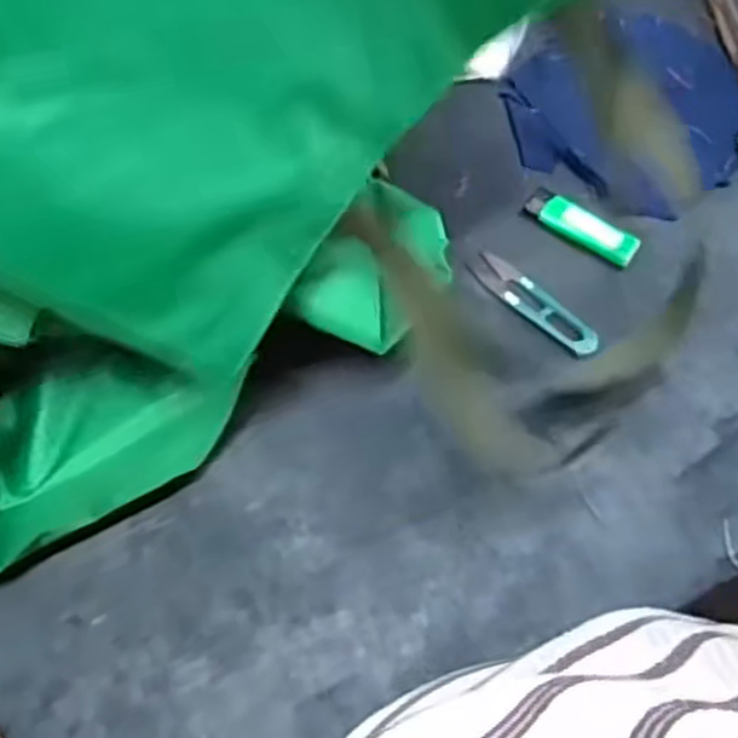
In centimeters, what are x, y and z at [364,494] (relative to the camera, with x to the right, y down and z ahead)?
(-0.2, 7.3, 55.0)

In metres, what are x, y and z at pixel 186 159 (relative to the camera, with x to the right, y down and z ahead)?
(-0.091, -0.105, 0.435)

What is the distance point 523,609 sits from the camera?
531 millimetres

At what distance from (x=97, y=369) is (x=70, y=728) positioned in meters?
0.20

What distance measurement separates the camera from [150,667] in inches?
20.77

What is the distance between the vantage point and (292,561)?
54.1cm

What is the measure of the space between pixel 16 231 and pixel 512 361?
30.9 cm

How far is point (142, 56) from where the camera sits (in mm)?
403

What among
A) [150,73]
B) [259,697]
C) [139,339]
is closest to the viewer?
[150,73]

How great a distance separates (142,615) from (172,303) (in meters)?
0.19

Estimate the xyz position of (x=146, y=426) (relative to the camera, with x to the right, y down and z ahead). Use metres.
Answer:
(-0.126, 0.030, 0.517)

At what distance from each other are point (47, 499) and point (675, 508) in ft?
1.19

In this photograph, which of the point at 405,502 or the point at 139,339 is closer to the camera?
the point at 139,339

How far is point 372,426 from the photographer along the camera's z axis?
1.845 feet

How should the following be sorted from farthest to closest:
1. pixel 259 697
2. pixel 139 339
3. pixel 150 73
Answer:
pixel 259 697, pixel 139 339, pixel 150 73

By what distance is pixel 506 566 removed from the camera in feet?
1.76

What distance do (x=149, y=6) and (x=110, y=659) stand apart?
1.173 ft

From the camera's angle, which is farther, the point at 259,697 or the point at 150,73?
the point at 259,697

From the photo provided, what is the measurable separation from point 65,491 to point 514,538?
10.29 inches

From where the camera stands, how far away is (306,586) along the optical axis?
0.54 m

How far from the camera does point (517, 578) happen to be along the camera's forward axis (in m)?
0.54

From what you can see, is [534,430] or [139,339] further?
[534,430]

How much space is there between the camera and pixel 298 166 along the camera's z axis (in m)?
0.46
